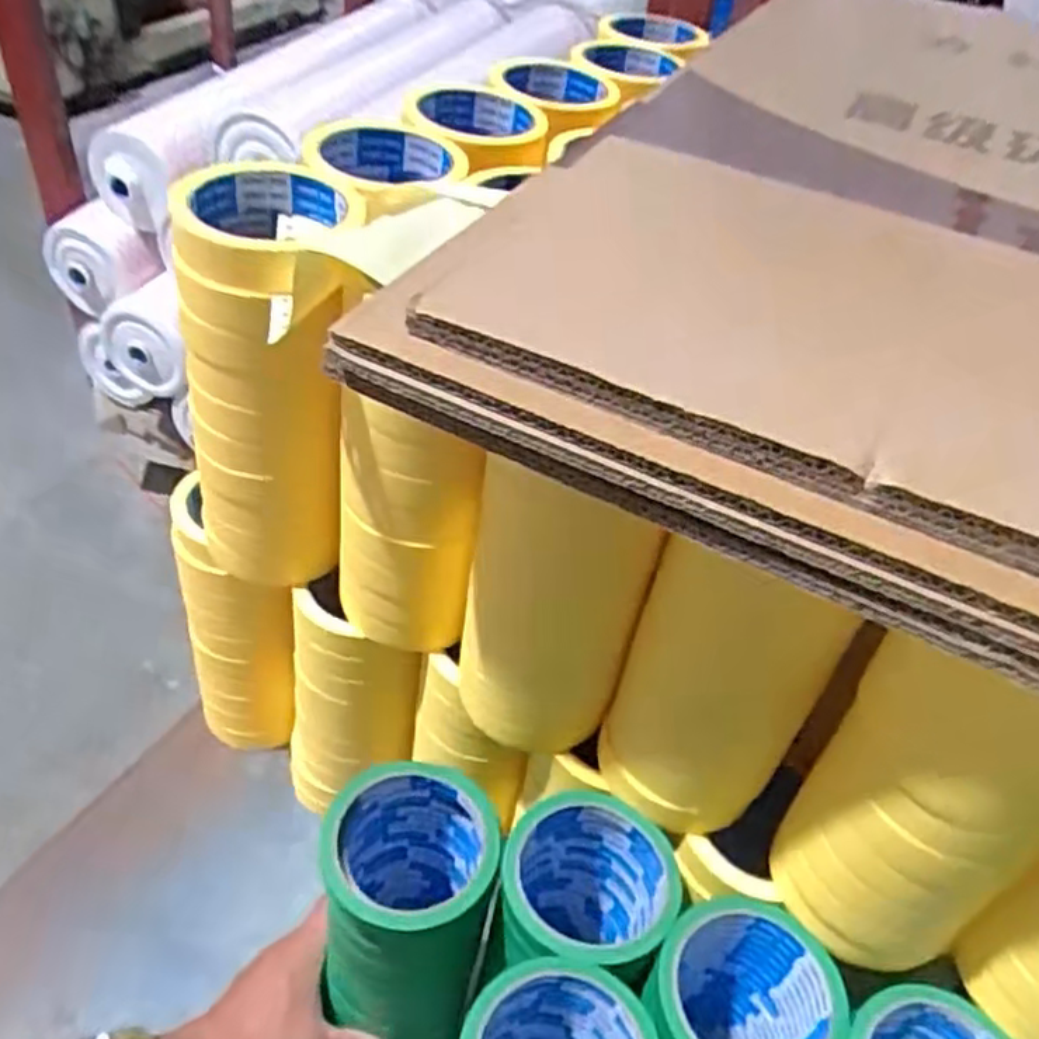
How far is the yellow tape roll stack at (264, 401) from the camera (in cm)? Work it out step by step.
Edges: (264, 161), (264, 586)
Physical size ~ 24.8 cm
Size in the image = 586 - 161 = 425 px
Focal length ~ 910 px
Distance from the camera = focal length * physical size / size in the image = 910 * 24.8 / 425 = 53.1 cm
